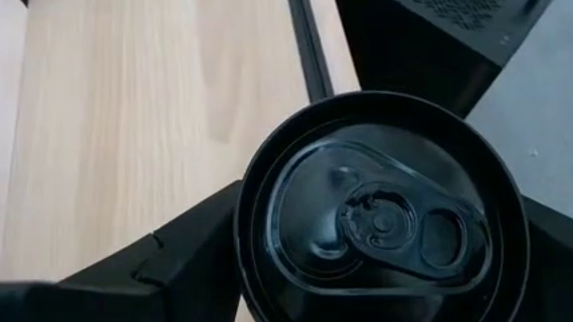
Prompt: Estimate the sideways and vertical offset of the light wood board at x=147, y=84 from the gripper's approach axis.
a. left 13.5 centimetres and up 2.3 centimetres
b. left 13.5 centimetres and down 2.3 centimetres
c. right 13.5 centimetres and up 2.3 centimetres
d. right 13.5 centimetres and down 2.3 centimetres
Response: b. left 13.5 centimetres and down 2.3 centimetres

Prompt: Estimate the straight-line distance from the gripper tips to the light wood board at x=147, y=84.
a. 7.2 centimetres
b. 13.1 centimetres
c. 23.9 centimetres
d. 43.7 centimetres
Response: c. 23.9 centimetres

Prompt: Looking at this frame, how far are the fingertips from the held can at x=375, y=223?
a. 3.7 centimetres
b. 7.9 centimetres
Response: a. 3.7 centimetres

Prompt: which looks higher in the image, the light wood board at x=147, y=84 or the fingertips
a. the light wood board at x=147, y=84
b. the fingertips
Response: a. the light wood board at x=147, y=84

